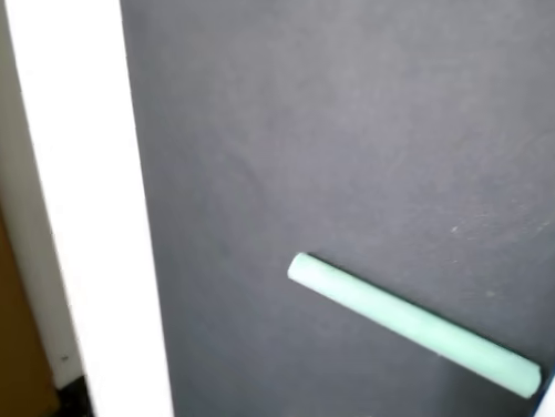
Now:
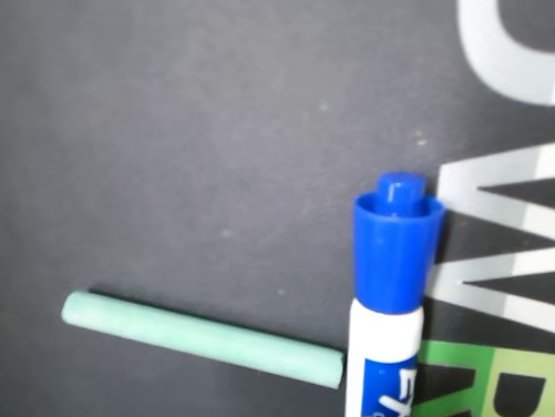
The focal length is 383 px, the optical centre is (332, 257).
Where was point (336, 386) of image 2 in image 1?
[528, 396]
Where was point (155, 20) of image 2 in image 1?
[458, 36]
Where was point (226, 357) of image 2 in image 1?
[421, 340]
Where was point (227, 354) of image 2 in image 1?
[423, 337]
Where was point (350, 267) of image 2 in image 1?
out of view
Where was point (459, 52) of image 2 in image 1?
out of view
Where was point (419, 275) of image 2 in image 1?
out of view
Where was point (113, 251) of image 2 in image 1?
[343, 226]
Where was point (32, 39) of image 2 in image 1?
[338, 40]
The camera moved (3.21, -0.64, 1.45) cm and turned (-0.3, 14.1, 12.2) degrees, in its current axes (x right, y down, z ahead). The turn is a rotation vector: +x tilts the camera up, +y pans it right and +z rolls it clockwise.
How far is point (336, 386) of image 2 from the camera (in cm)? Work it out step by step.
In image 1: (528, 396)
Lens distortion: small
With the camera's turn undone = (528, 396) rotated by (0.3, -14.1, -12.2) degrees = (442, 350)
Parallax in x = 442 - 336 = 106 px
Pixels from centre = 442 - 332 = 110 px
Depth = (focal length * move right - pixels from centre * move ahead) / parallax = (383 * 3.21 - 110 * 1.45) / 106 = (1229.43 - 159.5) / 106 = 1069.93 / 106 = 10.1 cm
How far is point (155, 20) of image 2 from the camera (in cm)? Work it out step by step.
In image 1: (458, 36)
Lens distortion: small
With the camera's turn undone = (458, 36) rotated by (0.3, -14.1, -12.2) degrees = (313, 30)
Parallax in x = 313 - 155 = 158 px
Pixels from centre = 313 - 332 = -19 px
Depth = (focal length * move right - pixels from centre * move ahead) / parallax = (383 * 3.21 - (-19) * 1.45) / 158 = (1229.43 - (-27.55)) / 158 = 1256.98 / 158 = 8.0 cm
